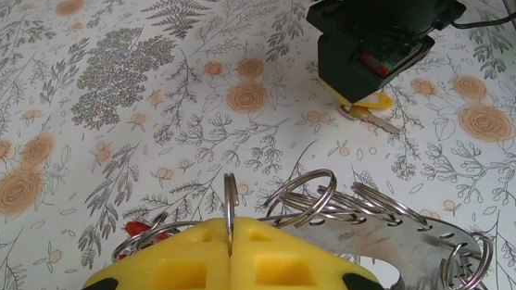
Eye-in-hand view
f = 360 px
### Am I, at my fingertips, closer than 7.6 inches to the yellow-headed key @ (377,119)?
No

